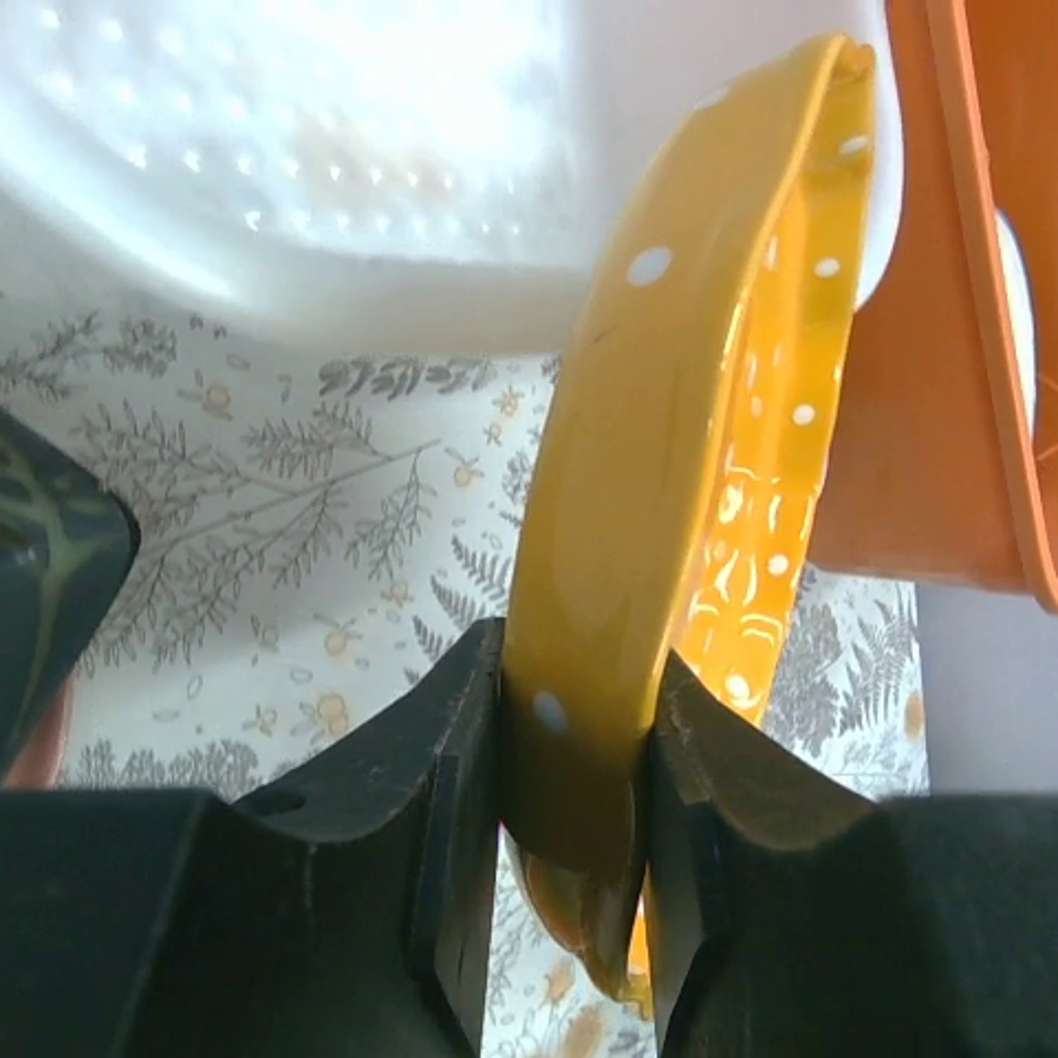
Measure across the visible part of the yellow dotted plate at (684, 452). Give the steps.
Actual size: about 13.0 cm
Opposite edges: (566, 945), (776, 63)
Size in pixels = sqrt((776 - 566)^2 + (945 - 63)^2) = 907 px
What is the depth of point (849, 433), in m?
0.448
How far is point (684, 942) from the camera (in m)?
0.073
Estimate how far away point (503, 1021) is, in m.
0.384
